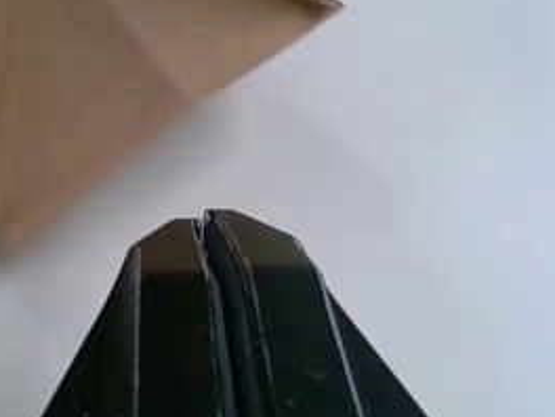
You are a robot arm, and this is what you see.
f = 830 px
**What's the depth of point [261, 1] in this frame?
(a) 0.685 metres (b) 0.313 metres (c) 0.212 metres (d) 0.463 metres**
(c)

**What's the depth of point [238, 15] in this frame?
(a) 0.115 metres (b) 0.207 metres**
(b)

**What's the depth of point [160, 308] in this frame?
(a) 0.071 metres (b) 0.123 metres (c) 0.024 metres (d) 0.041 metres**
(a)

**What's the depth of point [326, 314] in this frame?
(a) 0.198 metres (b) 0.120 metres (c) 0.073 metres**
(c)

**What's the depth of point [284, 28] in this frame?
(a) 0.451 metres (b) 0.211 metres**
(b)

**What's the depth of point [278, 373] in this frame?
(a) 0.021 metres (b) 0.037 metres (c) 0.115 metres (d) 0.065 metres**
(d)

